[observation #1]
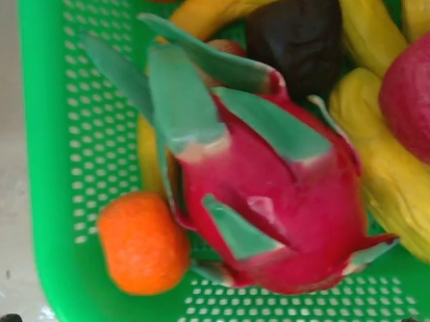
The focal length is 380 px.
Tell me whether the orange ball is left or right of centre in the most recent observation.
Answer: left
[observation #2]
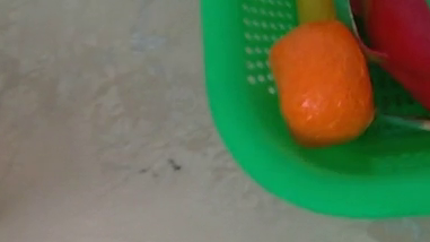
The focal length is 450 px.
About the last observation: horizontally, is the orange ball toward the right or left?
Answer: right
